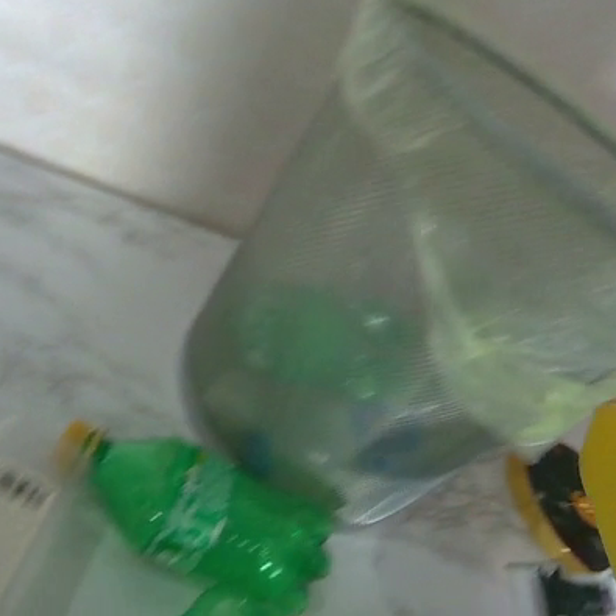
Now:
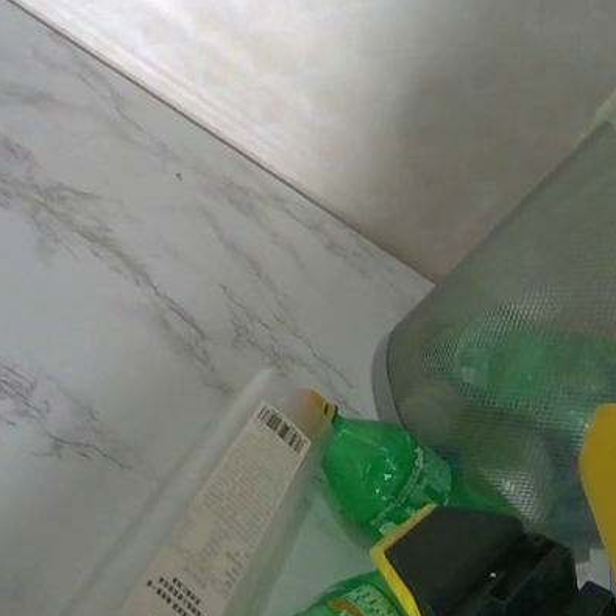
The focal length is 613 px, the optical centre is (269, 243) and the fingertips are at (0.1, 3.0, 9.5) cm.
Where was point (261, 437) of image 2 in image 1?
out of view
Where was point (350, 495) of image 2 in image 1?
[127, 524]
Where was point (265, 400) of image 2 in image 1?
[0, 456]
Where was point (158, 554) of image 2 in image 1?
out of view
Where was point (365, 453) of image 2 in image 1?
[135, 477]
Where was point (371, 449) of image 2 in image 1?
[142, 473]
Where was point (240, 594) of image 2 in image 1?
out of view
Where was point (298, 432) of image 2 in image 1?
[43, 483]
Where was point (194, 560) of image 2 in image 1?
out of view
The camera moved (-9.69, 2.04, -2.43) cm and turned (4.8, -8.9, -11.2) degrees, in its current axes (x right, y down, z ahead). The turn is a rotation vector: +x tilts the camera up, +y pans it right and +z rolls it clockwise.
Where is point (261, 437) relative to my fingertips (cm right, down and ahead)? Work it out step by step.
Same point in image 1: out of view, so can't triangulate
Depth ≈ 29.0 cm
Right of the camera = (x - centre x) · depth / focal length = (261 - 269) · 29.0 / 613 = -0.4 cm
Down from the camera = (y - centre y) · depth / focal length = (437 - 243) · 29.0 / 613 = 9.2 cm
From the fingertips = (right, down, depth) - fingertips = (-0.4, 9.2, 29.0) - (0.1, 3.0, 9.5) = (-0.5, 6.2, 19.5) cm
Between the fingers? no
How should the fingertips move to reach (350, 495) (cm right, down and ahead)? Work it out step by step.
Same point in image 1: (127, 524)
Lens distortion: small
Without the rotation = (127, 524) rotated by (-4.8, 8.9, 11.2) degrees = (163, 554)
Shift in x = 163 - 350 = -187 px
Pixels from centre = 163 - 269 = -106 px
Depth = (focal length · move right - pixels from centre · move ahead) / shift = (613 · (-9.69) - (-106) · (-2.43)) / (-187) = (-5939.97 - 257.58) / (-187) = -6197.55 / (-187) = 33.1 cm
Right of the camera = (x - centre x) · depth / focal length = (350 - 269) · 33.1 / 613 = 4.4 cm
Down from the camera = (y - centre y) · depth / focal length = (495 - 243) · 33.1 / 613 = 13.6 cm
From the fingertips = (right, down, depth) - fingertips = (4.4, 13.6, 33.1) - (0.1, 3.0, 9.5) = (4.3, 10.6, 23.6) cm
Between the fingers? no
